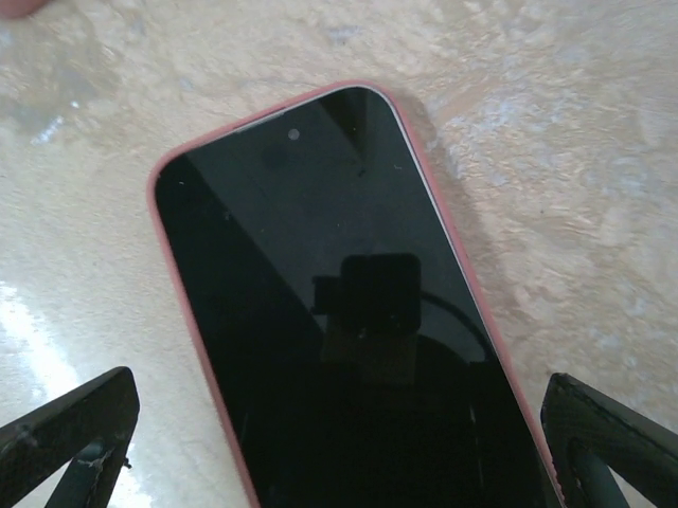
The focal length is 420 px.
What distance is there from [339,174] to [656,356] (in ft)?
0.325

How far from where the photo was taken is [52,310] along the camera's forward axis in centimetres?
12.5

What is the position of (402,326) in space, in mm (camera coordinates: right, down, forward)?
(17, 19, 107)

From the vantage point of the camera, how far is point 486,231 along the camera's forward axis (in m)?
0.120

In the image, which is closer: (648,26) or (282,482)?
(282,482)

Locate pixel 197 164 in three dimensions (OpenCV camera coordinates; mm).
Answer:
(-39, -24, 116)

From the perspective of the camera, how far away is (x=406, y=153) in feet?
0.365

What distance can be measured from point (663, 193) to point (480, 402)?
0.080m

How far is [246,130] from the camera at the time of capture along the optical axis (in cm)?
11.6

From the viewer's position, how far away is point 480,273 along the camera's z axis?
0.118 m

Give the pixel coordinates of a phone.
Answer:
(350, 318)

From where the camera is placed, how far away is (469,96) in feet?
0.412

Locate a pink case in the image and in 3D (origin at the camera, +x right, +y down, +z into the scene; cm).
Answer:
[184, 304], at (-4.0, 1.4, 11.1)

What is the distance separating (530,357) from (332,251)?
6.2 cm

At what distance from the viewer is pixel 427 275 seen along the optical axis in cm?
10.8

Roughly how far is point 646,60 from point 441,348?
0.349ft

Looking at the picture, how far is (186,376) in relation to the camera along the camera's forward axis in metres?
0.120
